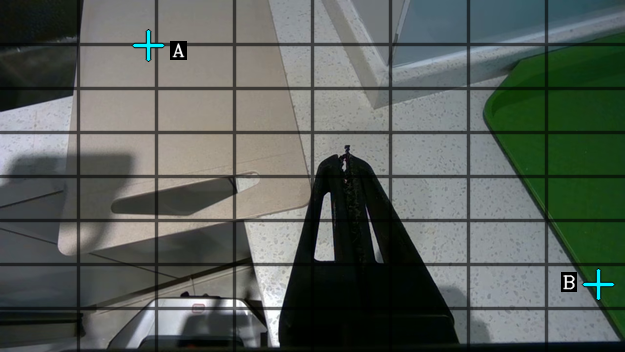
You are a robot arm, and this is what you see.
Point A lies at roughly 0.394 m from the camera.
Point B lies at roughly 0.251 m from the camera.
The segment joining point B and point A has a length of 0.528 m.
